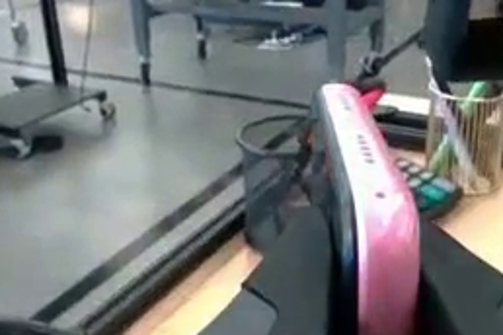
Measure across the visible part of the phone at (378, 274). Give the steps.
Real span ~ 1.0 cm
Opposite edges: (337, 278), (418, 272)
Span in the image = sqrt((418 - 337)**2 + (278 - 272)**2) = 81 px
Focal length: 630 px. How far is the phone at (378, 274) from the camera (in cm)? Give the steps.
Depth = focal length * real span / span in the image = 630 * 1.0 / 81 = 7.8 cm
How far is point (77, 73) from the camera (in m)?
4.33
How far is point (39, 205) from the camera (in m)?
2.74
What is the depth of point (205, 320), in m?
0.49
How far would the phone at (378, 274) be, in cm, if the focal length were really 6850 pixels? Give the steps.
Depth = focal length * real span / span in the image = 6850 * 1.0 / 81 = 84.6 cm
